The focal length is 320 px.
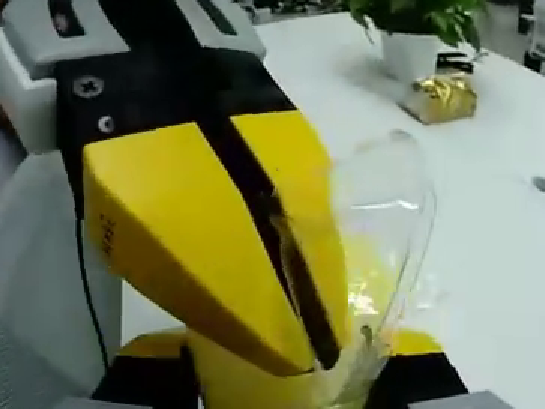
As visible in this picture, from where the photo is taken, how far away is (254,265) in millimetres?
46

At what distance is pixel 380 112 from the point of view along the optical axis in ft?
1.936

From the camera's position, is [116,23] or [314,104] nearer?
[116,23]

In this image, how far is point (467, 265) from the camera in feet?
0.977

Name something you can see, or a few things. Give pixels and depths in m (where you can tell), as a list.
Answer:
- clear plastic bag (389, 211)
- potted plant (410, 0): 0.522 m
- white mesh chair (6, 316)

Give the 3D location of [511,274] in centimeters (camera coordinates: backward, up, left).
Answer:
(-27.3, -8.1, -26.3)

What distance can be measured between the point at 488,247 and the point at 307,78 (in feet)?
2.071

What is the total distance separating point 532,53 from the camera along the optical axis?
208.5 cm

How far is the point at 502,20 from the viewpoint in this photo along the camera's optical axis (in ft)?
10.119

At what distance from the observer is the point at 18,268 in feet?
0.872

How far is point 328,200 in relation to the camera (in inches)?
2.37

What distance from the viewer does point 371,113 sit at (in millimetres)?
588

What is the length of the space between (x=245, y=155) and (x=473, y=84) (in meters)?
0.851

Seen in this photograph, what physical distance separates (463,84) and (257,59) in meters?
0.601

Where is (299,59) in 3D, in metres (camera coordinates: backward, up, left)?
(-0.944, 0.466, -0.086)

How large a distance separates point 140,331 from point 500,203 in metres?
0.475

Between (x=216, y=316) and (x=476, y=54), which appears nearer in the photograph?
(x=216, y=316)

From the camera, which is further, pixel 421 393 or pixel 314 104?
pixel 314 104
